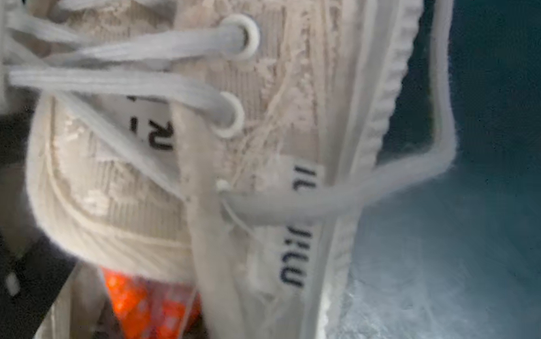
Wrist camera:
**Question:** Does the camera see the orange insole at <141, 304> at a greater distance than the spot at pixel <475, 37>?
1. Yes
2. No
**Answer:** 2

